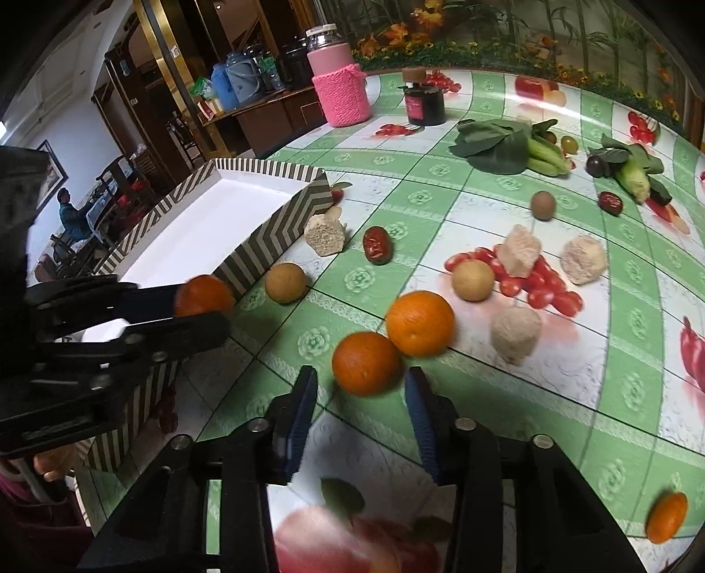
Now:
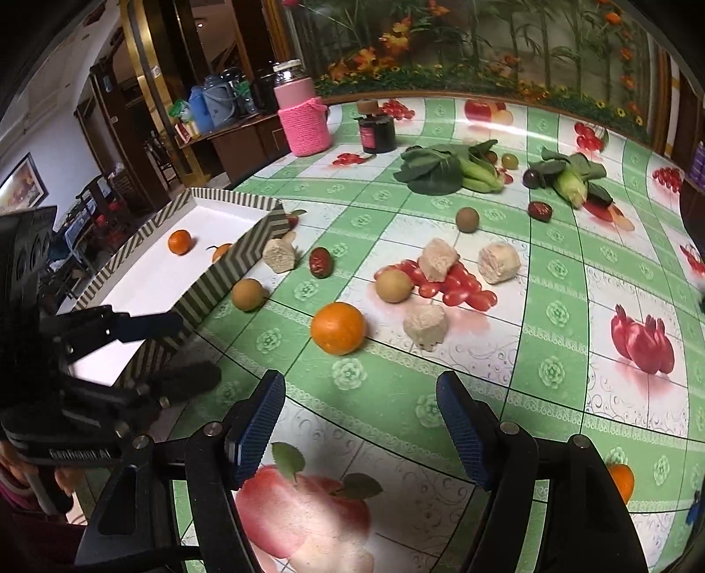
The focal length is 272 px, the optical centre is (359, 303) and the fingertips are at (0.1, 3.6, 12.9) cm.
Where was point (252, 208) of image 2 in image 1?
[287, 179]
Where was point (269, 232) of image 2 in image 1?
[309, 206]
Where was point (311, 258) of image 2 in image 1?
[366, 239]
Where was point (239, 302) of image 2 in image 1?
[274, 291]
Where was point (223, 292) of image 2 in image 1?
[253, 277]
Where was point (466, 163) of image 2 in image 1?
[531, 141]
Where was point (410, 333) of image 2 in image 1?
[499, 342]
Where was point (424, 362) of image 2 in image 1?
[511, 379]
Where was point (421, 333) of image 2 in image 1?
[513, 344]
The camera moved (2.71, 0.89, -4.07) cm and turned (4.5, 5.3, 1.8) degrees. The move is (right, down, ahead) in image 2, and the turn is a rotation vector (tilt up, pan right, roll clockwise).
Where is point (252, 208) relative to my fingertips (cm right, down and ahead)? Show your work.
Same point in image 1: (287, 179)
Lens distortion: too large to triangulate
Estimated depth ≈ 28.8 cm
Right of the camera ≈ -12.6 cm
Down from the camera ≈ -11.2 cm
Offset = (right, down, depth) - fingertips = (-12.6, -11.2, 28.8) - (0.1, 3.6, 12.9) = (-12.7, -14.8, 15.9) cm
Would the fingertips close on that exact spot? no
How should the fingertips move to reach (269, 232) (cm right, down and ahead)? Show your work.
Same point in image 1: (309, 206)
Lens distortion: too large to triangulate
Estimated depth ≈ 25.2 cm
Right of the camera ≈ -9.0 cm
Down from the camera ≈ -7.1 cm
Offset = (right, down, depth) - fingertips = (-9.0, -7.1, 25.2) - (0.1, 3.6, 12.9) = (-9.1, -10.7, 12.3) cm
Would the fingertips close on that exact spot? no
